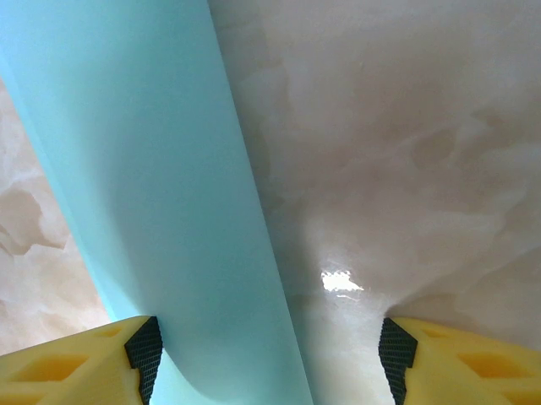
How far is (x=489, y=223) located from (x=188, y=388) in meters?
0.100

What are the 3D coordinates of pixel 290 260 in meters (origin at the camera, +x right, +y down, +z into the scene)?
(0.006, 0.015, 0.095)

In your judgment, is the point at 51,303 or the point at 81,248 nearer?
the point at 81,248

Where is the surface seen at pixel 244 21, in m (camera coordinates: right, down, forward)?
(-0.006, -0.043, 0.077)

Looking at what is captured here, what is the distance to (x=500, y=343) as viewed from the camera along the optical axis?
7.1 cm

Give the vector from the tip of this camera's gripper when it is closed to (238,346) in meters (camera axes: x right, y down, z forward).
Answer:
(-0.010, 0.008, 0.008)

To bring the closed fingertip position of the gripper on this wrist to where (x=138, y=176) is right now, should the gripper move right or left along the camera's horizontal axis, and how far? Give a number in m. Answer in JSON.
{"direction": "left", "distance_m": 0.037}

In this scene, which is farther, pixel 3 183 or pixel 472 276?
pixel 3 183

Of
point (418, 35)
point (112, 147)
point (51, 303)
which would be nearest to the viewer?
point (418, 35)

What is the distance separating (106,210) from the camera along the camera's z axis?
0.331 feet

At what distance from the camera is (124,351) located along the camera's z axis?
76 millimetres

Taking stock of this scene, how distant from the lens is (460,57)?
0.065m

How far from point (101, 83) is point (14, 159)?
6.3 centimetres

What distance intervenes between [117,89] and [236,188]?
40 millimetres

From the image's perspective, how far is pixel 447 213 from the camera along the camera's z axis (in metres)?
0.076

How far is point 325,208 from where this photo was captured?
0.086 m

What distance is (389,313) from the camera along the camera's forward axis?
0.294 ft

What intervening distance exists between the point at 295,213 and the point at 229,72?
40mm

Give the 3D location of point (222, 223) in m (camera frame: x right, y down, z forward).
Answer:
(-0.013, 0.005, 0.092)

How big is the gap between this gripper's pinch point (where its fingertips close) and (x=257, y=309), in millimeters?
9

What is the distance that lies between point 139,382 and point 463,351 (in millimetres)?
76

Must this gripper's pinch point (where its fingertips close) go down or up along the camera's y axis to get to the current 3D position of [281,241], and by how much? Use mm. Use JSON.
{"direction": "up", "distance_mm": 25}

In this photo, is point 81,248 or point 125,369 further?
point 81,248

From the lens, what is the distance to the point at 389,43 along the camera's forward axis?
0.069m

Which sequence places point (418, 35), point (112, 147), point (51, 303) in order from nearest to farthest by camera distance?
point (418, 35), point (112, 147), point (51, 303)

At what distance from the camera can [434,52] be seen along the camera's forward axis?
66 mm

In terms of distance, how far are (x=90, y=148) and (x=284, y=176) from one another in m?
0.056
